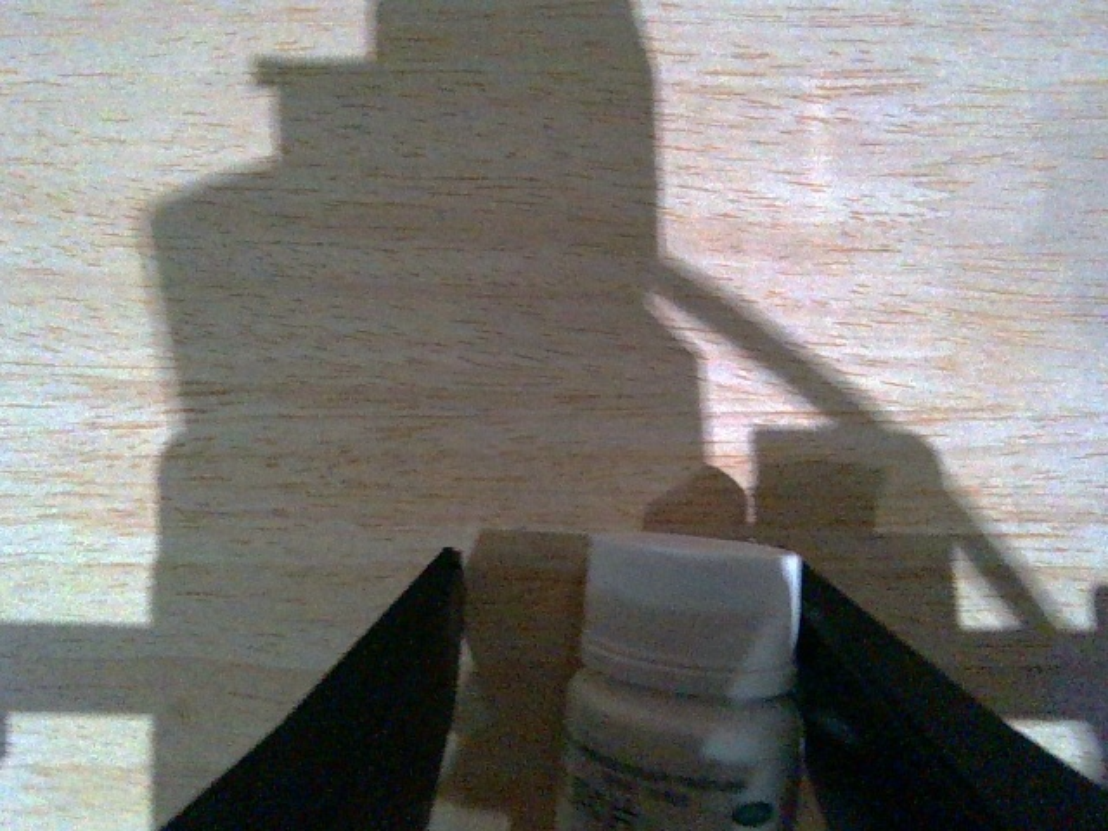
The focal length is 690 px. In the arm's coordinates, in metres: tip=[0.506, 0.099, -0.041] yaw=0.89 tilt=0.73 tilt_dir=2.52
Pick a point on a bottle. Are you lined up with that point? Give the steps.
Bottle: at (684, 665)
Where the gripper would land if it went straight down: (608, 578)
Offset right in the image: about 0.008 m
Offset up in the image: about -0.010 m
Image right, in the arm's axes = (cos(yaw), sin(yaw)) = (cos(0.89), sin(0.89)) = (0.629, 0.777)
Image up, in the arm's axes = (-sin(yaw), cos(yaw)) = (-0.777, 0.629)
Move = offset right * image right + offset up * image up = 0.008 * (0.629, 0.777) + (-0.010) * (-0.777, 0.629) = (0.013, 0.000) m
New position = tip + move = (0.506, 0.099) + (0.013, 0.000) = (0.519, 0.099) m
Length of the move = sqrt(0.013^2 + 0.000^2) = 0.013 m
Lined up (within 0.02 m)? 0.013 < 0.02, so yes
